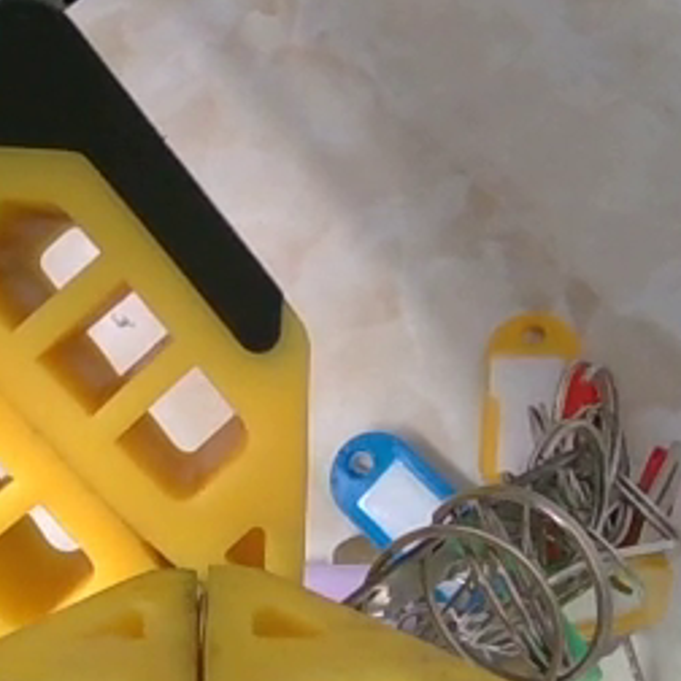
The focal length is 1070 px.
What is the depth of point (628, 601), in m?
0.23
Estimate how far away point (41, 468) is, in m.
0.10
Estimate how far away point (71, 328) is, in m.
0.10
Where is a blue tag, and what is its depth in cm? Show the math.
Position in the image: (379, 485)
Endpoints: (348, 521), (421, 448)
Apparent size = sqrt((421 - 348)^2 + (521 - 448)^2) = 103 px
True size ≈ 2.4 cm
Depth = focal length * true size / apparent size = 1070 * 2.4 / 103 = 24.9 cm
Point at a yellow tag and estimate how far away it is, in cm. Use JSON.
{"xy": [531, 374], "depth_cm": 25.7}
